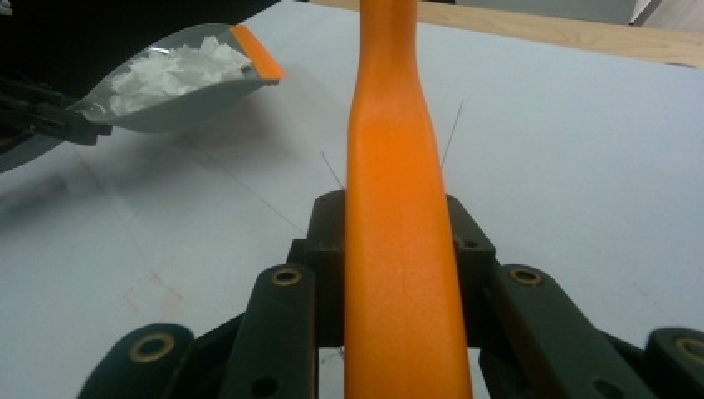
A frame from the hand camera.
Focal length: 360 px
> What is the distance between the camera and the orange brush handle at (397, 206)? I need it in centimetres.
Around 8 centimetres.
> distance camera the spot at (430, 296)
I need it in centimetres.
7 centimetres from the camera.
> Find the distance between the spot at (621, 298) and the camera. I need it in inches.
Close to 7 inches.
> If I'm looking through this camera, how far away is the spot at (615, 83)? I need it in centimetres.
Around 29 centimetres.
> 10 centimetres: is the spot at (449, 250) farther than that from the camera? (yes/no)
no
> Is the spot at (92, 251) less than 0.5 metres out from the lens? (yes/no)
yes
